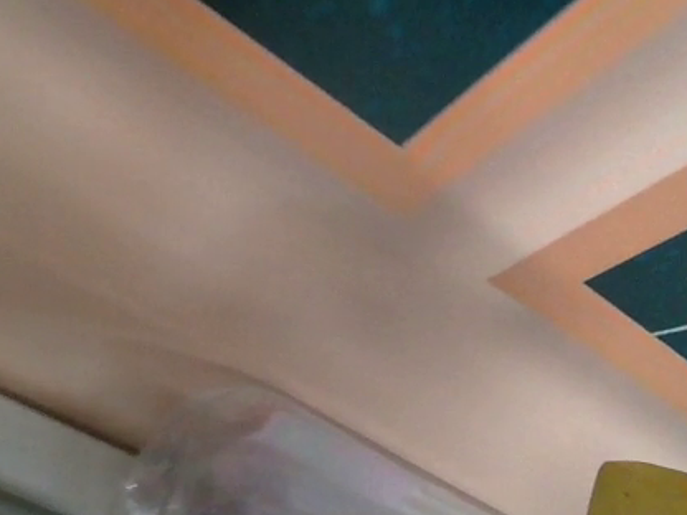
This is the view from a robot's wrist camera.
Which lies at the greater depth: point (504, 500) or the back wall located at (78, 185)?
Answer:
Point (504, 500)
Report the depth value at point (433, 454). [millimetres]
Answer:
Approximately 157 mm
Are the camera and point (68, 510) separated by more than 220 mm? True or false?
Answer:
False
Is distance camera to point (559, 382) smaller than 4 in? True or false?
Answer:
False
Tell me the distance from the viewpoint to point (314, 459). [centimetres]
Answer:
Approximately 15.8 cm
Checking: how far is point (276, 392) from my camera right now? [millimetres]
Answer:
Approximately 143 mm
